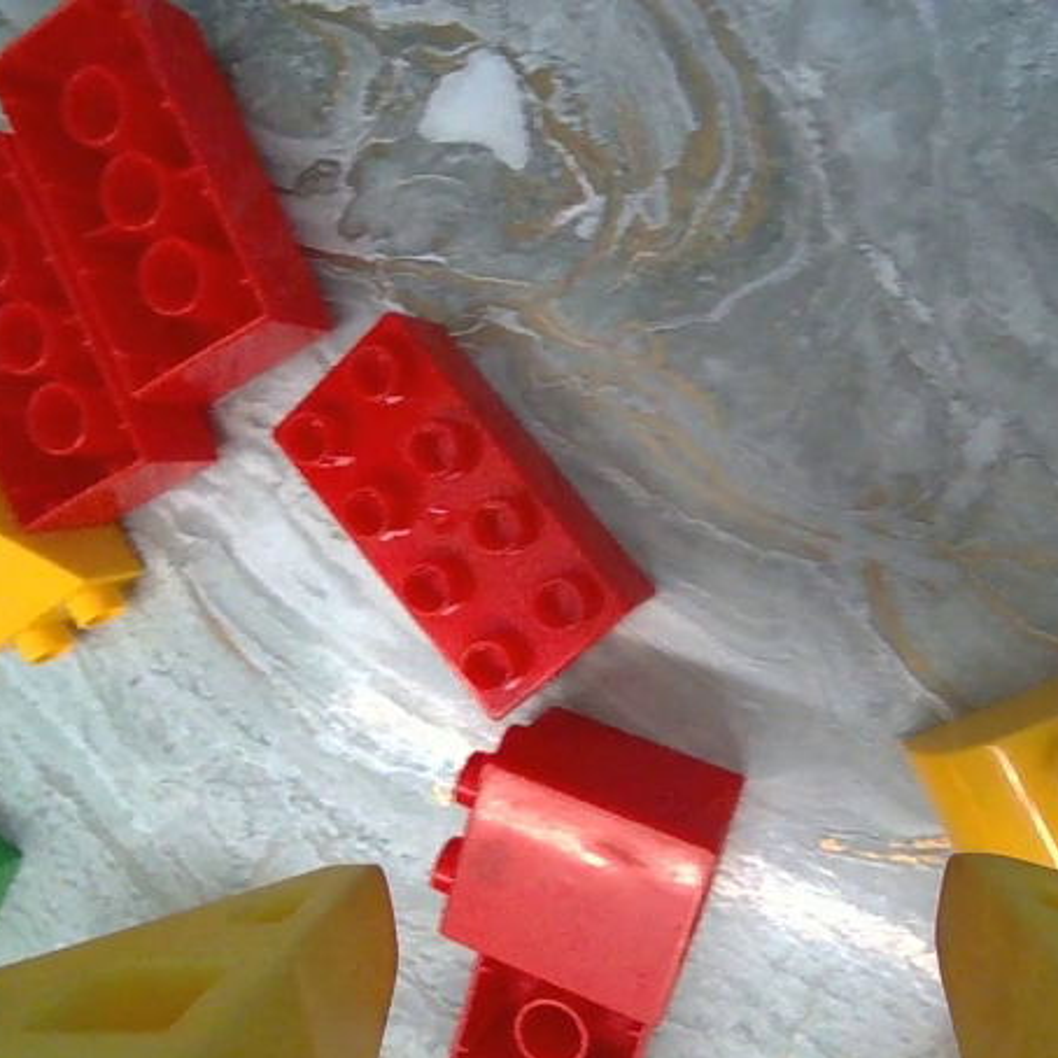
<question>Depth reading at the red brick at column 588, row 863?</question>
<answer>about 13.7 cm</answer>
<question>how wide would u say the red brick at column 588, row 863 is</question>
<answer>about 3.9 cm</answer>
